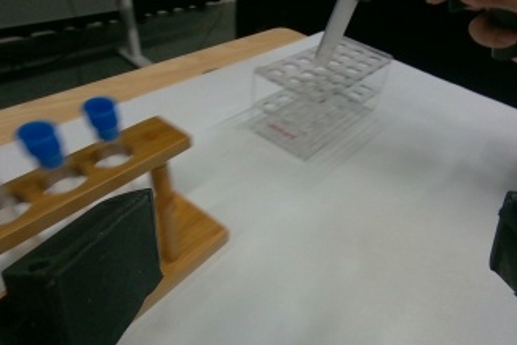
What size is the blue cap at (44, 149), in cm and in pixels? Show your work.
Actual span ≈ 2.2 cm
Edge pixels: (31, 123), (53, 166)
Apparent span = √((53 - 31)² + (166 - 123)²) = 48 px
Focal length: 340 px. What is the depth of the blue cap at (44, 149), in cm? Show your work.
Depth = focal length · actual span / apparent span = 340 · 2.2 / 48 = 15.6 cm
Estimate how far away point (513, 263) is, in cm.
8.1
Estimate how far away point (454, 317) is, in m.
0.250
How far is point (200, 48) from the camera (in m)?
1.936
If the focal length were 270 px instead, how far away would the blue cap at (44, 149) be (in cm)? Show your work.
Depth = focal length · actual span / apparent span = 270 · 2.2 / 48 = 12.4 cm
